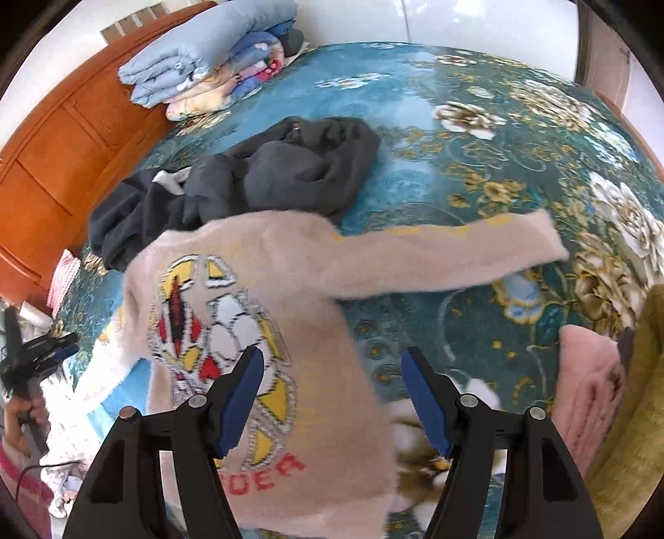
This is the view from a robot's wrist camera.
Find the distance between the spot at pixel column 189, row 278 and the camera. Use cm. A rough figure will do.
26
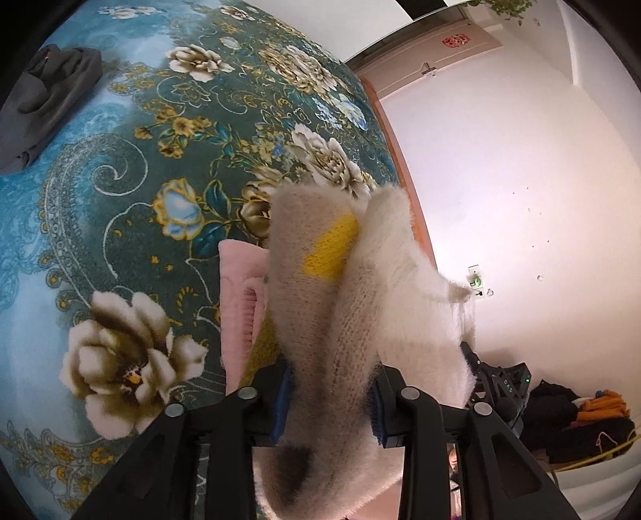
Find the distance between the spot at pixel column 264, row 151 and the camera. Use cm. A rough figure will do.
38
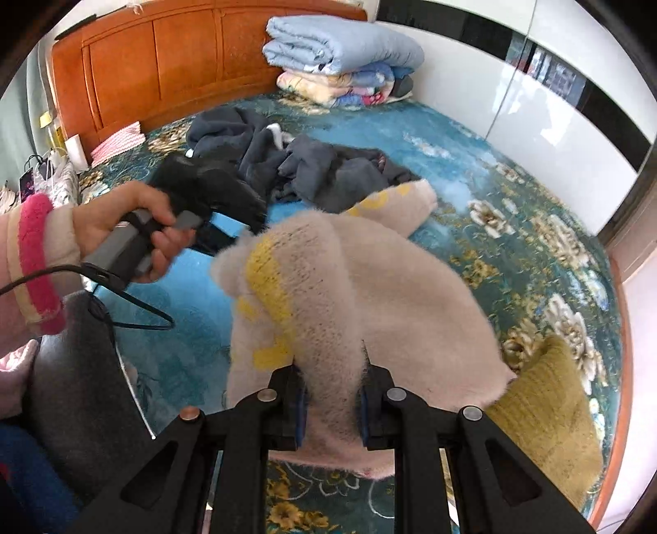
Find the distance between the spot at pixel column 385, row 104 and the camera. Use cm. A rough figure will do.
106
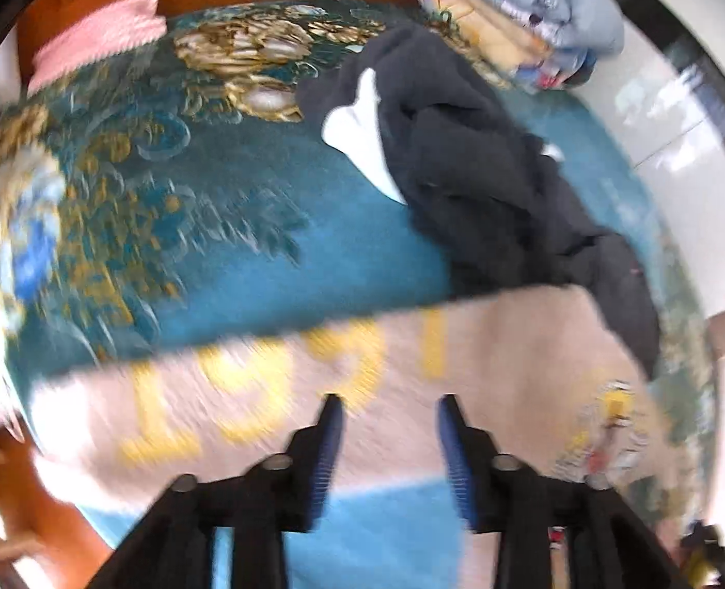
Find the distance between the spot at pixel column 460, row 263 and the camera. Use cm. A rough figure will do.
28
